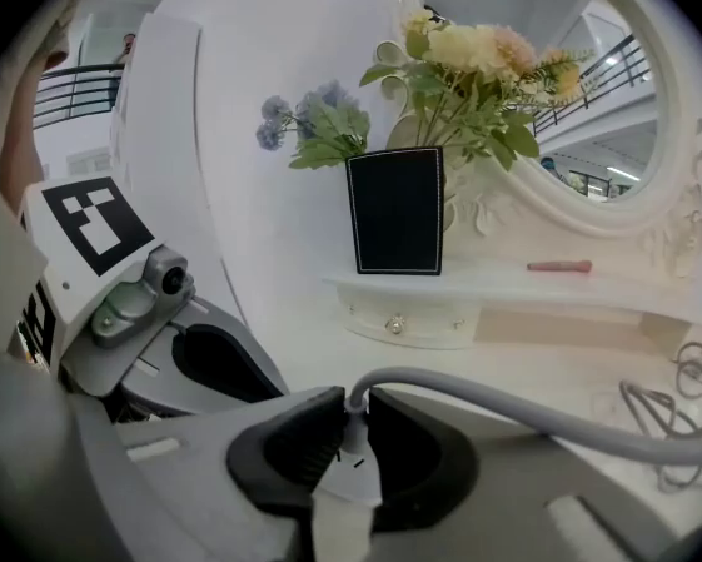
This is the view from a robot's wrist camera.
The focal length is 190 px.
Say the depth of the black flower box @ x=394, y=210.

166 mm.

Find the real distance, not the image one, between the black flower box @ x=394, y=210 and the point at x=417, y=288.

75 mm.

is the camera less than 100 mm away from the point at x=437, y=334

No.

